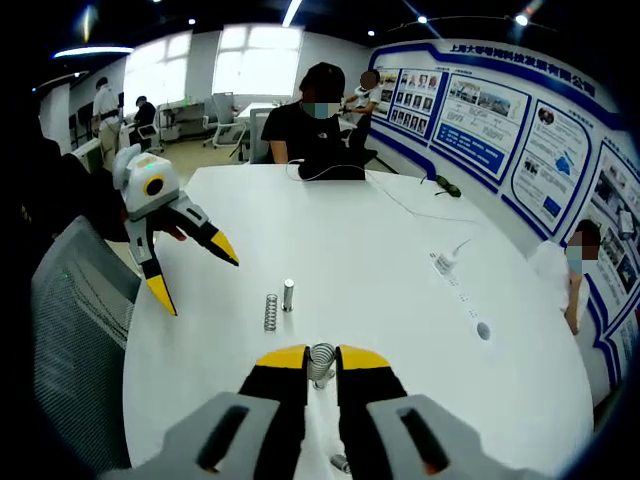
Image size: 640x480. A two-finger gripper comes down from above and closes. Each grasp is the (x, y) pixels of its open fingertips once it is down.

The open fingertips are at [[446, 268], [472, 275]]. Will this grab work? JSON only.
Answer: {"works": false, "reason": "slips"}

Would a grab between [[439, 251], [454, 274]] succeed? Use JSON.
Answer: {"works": true}

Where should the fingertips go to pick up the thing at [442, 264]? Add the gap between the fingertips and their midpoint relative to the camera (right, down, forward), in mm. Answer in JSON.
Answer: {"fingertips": [[435, 253], [456, 270]], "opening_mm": 60, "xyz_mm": [261, 32, 393]}

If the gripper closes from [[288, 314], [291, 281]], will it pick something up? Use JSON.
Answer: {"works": true}

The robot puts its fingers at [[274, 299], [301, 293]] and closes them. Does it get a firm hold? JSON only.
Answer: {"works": true}

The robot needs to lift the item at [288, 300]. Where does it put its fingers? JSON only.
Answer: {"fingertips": [[275, 306], [299, 288]]}

